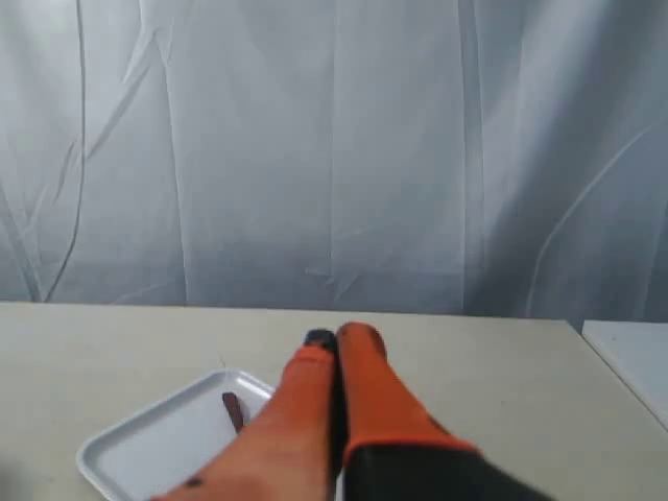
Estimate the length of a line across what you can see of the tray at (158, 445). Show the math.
Actual size ≈ 19.3 cm
Edge pixels: (92, 484), (272, 387)
Size in the image = √((272 - 92)² + (484 - 387)²) = 204 px
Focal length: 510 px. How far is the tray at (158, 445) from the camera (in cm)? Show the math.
Distance from the camera = focal length · actual size / size in the image = 510 · 19.3 / 204 = 48.2 cm
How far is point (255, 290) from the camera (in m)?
0.898
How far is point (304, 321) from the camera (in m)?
0.730
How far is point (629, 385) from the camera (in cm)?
61.3
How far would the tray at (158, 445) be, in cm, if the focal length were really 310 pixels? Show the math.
Distance from the camera = focal length · actual size / size in the image = 310 · 19.3 / 204 = 29.3 cm
